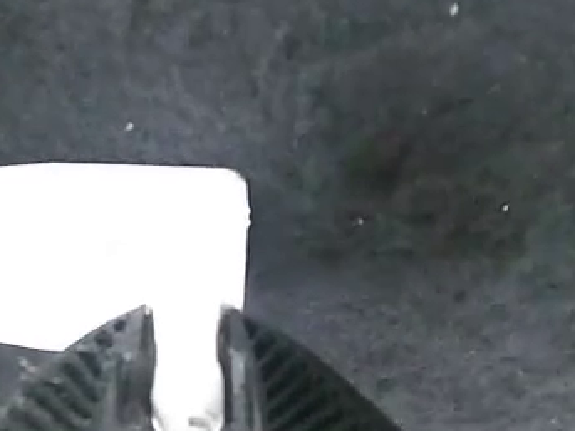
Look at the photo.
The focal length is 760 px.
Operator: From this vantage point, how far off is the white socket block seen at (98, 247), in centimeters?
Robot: roughly 12.2 centimeters
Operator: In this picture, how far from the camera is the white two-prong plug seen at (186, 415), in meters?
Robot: roughly 0.115 meters
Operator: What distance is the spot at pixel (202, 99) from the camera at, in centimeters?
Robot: roughly 11.4 centimeters
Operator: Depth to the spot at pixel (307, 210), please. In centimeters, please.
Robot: roughly 12.8 centimeters
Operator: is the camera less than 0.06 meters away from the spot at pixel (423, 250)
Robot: nope
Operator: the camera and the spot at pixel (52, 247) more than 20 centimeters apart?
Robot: nope
